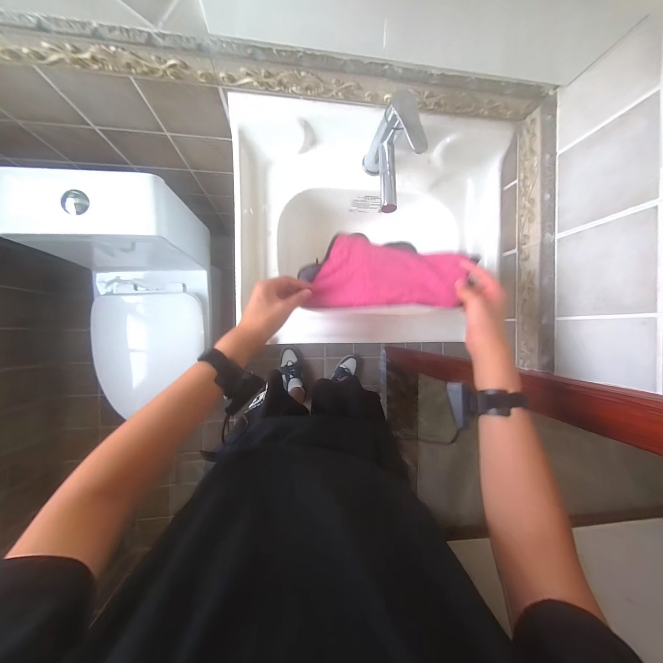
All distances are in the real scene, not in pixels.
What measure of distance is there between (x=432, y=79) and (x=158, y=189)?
62.9cm

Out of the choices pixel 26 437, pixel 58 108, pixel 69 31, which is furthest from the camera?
pixel 26 437

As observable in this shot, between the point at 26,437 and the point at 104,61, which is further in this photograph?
the point at 26,437

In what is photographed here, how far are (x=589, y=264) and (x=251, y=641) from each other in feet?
2.060

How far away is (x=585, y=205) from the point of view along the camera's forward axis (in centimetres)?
46.3

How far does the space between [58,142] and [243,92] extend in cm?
53.3

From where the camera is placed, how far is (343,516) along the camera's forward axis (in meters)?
0.284

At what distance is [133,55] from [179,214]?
0.363 metres

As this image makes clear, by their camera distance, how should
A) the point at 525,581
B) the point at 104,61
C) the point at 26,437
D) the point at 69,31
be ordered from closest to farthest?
1. the point at 525,581
2. the point at 69,31
3. the point at 104,61
4. the point at 26,437

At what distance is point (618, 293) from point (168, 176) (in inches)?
43.67

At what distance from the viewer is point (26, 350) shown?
1.198 m

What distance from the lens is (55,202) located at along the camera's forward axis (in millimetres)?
633

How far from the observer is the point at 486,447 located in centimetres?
39.6

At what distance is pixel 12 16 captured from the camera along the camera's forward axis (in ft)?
1.319

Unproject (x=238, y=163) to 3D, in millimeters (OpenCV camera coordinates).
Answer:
(-189, -342, 568)

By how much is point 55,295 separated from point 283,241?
131.6 cm

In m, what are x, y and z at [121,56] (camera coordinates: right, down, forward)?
(-0.345, -0.453, 0.459)

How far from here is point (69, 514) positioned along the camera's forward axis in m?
0.257

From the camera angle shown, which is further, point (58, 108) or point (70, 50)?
point (58, 108)

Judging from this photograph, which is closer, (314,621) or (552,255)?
(314,621)

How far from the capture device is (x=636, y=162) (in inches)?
15.50

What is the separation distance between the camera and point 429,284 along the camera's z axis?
0.495 meters

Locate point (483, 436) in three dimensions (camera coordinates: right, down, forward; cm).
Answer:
(21.9, 15.1, 40.3)
